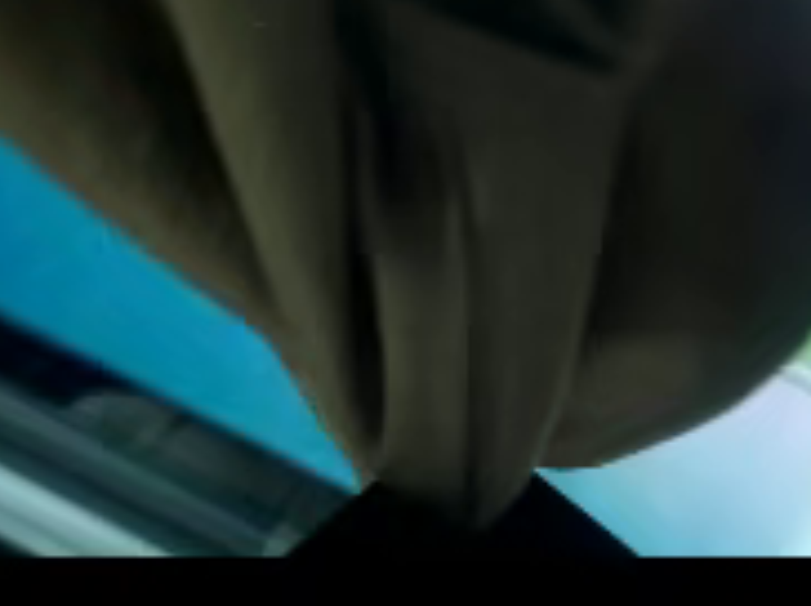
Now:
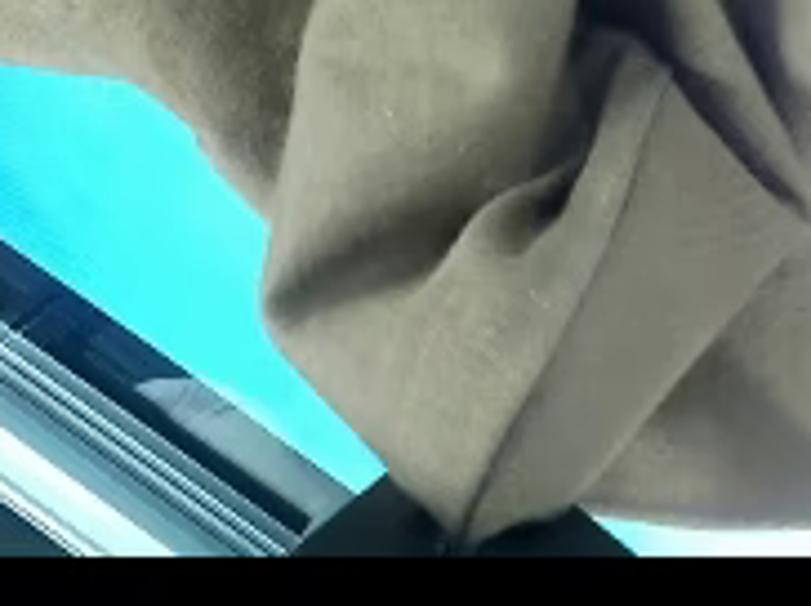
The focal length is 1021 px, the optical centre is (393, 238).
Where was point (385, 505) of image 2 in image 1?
on the gripper
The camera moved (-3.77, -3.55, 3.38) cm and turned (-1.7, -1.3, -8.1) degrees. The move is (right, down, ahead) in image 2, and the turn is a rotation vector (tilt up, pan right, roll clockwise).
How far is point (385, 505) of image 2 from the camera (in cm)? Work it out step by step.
Same point in image 1: it moves with the camera, so can't triangulate
Depth ≈ 12.8 cm
